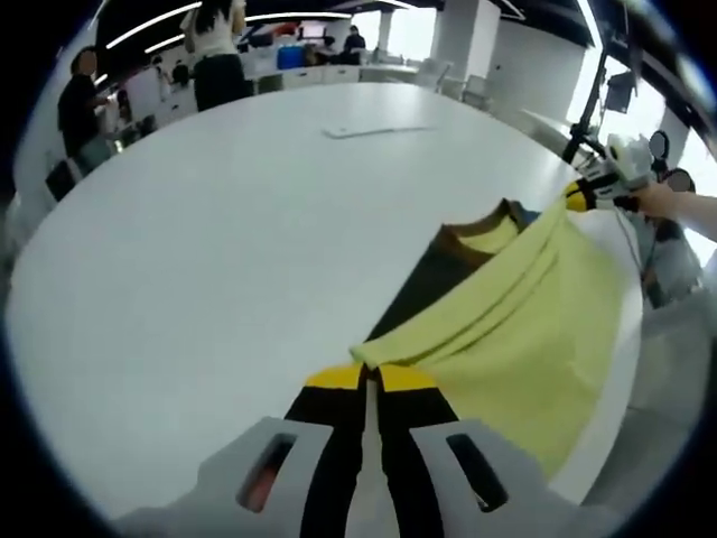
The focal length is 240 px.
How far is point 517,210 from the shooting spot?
25.4 centimetres

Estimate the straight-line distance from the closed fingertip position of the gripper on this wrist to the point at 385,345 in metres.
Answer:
0.016

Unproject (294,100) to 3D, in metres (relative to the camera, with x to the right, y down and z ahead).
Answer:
(-0.219, -0.483, 0.558)

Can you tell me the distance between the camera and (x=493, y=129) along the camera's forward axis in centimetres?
56.3

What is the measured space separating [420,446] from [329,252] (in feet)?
0.544

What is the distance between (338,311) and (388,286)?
4.3 cm

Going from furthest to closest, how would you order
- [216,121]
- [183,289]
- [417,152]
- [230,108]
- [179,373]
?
[230,108] → [216,121] → [417,152] → [183,289] → [179,373]

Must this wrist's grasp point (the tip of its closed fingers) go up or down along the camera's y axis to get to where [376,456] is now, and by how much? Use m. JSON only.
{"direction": "down", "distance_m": 0.061}

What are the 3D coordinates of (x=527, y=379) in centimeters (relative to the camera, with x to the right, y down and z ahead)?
(11.2, 8.1, 12.5)

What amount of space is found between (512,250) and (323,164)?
252 millimetres

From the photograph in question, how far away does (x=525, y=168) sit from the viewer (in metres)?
0.393

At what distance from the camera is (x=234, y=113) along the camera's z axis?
49.0 cm

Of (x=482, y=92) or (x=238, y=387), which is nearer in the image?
(x=238, y=387)

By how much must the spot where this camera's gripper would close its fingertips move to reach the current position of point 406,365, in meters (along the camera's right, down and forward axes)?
(0.025, 0.009, 0.005)

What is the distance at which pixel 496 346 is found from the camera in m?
0.141

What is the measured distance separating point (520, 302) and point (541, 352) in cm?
4.9

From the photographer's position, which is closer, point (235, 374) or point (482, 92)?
point (235, 374)

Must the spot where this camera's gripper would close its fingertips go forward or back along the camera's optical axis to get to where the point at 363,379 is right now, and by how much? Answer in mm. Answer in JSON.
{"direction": "back", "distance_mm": 26}

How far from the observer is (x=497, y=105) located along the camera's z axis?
3392 mm

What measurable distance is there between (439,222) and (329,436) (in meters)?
0.221

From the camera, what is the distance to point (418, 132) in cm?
41.6

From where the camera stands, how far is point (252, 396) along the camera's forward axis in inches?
4.70

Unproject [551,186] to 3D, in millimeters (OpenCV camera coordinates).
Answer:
(382, -161, 366)

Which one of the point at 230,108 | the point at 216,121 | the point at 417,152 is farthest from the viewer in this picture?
the point at 230,108

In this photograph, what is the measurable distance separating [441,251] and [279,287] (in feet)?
0.454

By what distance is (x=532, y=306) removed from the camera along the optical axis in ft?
0.552
